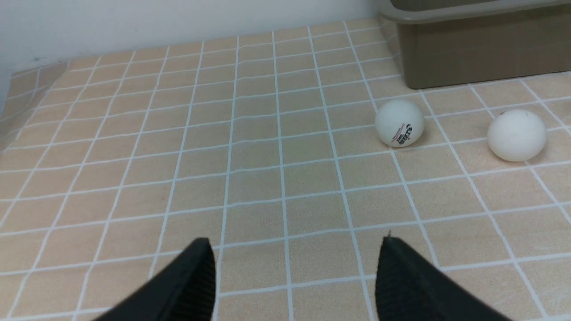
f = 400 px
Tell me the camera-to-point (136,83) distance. Approx. 46.9 cm.
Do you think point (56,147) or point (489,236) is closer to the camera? Point (489,236).
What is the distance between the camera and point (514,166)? Approx. 31.5 cm.
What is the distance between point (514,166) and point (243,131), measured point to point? Approx. 23.0 cm.
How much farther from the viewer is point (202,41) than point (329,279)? Approx. 27.7 cm.
